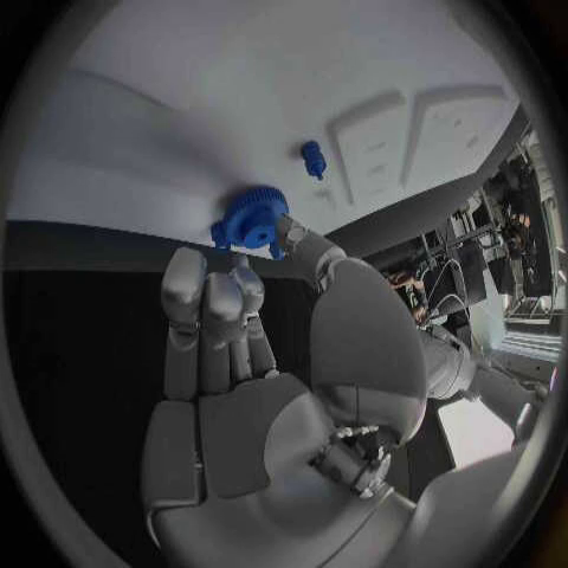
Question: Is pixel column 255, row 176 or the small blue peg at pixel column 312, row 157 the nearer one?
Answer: The small blue peg at pixel column 312, row 157 is nearer the lens.

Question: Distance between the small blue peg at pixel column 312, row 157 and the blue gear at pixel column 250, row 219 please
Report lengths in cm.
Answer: My estimate is 6.2 centimeters.

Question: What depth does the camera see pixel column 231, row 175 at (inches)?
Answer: It's roughly 3.9 inches from the lens.

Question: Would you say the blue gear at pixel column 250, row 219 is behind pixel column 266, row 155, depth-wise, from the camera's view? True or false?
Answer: true

